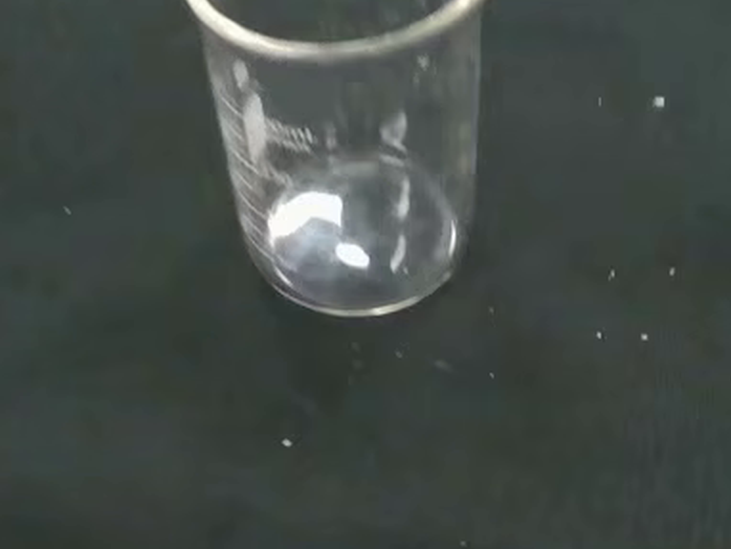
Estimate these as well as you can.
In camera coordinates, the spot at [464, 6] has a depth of 25 cm.
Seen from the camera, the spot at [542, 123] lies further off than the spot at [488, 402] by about 6 cm.
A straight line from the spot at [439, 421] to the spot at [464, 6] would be 10 cm long.
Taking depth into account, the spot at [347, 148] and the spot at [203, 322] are 7 cm apart.
